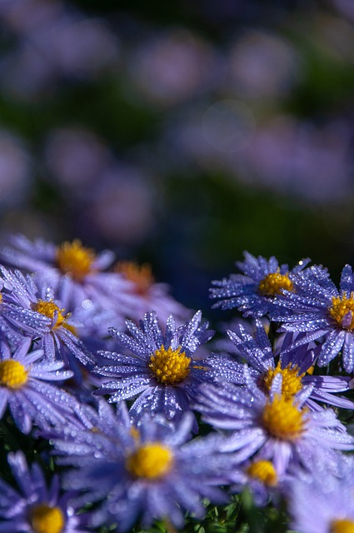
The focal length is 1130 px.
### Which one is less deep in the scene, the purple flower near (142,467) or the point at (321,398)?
purple flower near (142,467)

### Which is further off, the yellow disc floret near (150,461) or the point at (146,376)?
point at (146,376)

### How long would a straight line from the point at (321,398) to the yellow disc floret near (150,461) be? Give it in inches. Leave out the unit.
2.3

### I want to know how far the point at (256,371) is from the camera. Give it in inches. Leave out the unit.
11.2

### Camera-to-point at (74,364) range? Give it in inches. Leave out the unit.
11.7

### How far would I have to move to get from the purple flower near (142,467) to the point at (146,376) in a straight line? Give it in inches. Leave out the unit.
2.3

